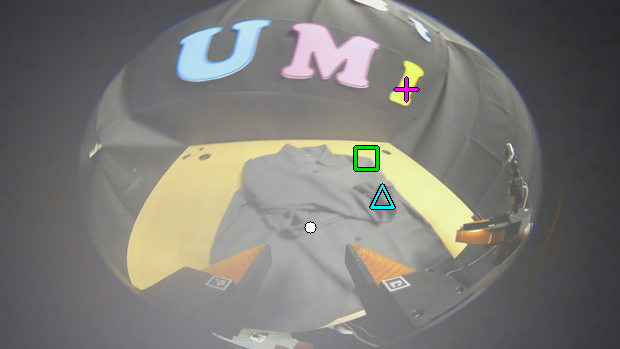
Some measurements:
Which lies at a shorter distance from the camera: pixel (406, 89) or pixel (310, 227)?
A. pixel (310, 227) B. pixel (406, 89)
A
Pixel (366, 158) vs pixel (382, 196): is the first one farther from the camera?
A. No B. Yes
B
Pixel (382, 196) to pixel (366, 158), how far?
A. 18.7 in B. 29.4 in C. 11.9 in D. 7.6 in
C
